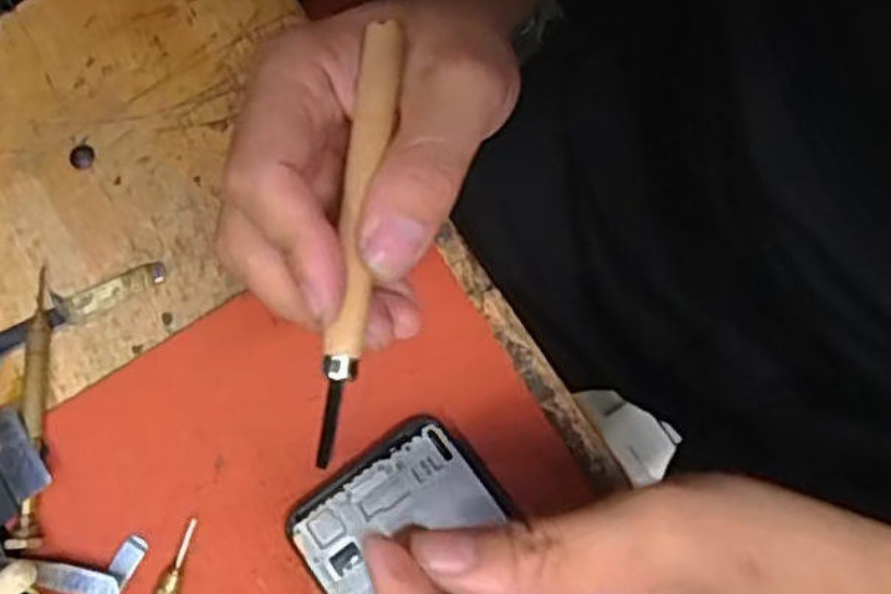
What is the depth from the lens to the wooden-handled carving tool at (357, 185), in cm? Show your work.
Opposite edges: (388, 19), (323, 469)
Physical span across the view ≈ 12.7 cm
Span in pixels = √((388 - 323)² + (469 - 19)²) = 455 px
Focal length ≈ 880 px
Depth = focal length × physical span / span in pixels = 880 × 12.7 / 455 = 24.6 cm
